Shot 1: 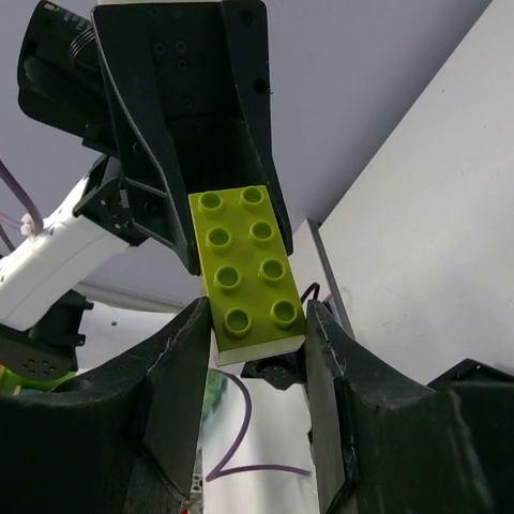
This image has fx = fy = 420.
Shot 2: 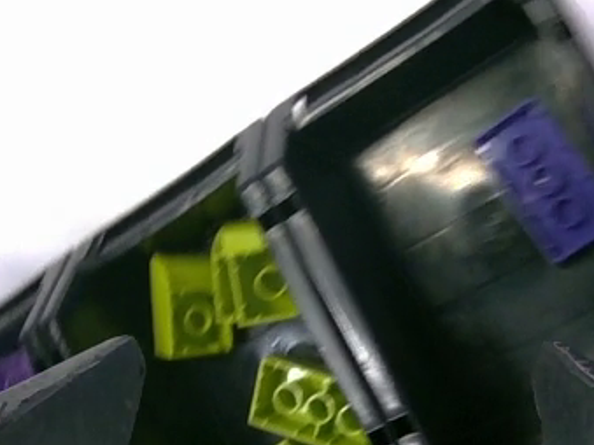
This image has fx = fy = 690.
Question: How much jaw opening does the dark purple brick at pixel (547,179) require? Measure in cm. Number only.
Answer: 3.6

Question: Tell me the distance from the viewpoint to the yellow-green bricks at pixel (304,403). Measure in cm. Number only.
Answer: 31.1

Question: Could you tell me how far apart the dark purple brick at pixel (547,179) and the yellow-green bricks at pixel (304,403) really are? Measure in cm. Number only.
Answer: 14.4

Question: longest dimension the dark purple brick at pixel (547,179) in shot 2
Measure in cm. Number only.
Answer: 6.4

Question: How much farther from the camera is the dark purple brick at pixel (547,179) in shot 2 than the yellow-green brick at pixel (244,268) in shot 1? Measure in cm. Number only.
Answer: 13.8

